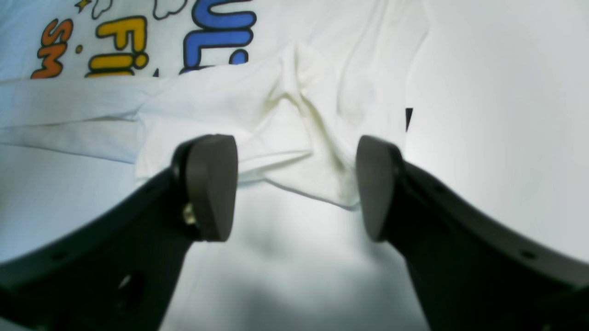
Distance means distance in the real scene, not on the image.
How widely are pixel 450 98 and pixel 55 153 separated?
38.9cm

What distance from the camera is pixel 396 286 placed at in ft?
0.57

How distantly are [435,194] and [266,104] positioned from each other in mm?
144

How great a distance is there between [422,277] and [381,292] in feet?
0.39

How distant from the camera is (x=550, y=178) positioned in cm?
15.8

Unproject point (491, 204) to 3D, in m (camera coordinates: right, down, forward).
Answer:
(0.129, 0.025, 0.165)

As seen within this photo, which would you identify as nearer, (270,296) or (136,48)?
(270,296)

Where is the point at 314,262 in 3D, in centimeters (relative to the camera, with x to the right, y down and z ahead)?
(1.4, 7.3, 19.1)

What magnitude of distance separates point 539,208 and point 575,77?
88 mm

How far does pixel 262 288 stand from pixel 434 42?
0.745 feet

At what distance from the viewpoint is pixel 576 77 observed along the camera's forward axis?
6.28 inches

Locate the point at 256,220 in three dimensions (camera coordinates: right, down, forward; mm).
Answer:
(-32, 45, 206)

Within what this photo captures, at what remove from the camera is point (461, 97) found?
0.577ft

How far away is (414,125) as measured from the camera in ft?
0.60

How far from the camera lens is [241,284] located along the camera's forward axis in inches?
7.99

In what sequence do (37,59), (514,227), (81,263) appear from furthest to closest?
(37,59)
(514,227)
(81,263)

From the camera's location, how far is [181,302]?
0.702 feet

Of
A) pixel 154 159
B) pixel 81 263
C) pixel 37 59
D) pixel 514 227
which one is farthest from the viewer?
pixel 37 59

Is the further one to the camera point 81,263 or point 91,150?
point 91,150

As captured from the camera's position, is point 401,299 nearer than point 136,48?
Yes

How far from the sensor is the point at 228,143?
10.5 centimetres

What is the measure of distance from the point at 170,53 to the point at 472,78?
0.890ft

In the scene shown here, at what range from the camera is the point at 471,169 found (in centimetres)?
17.0
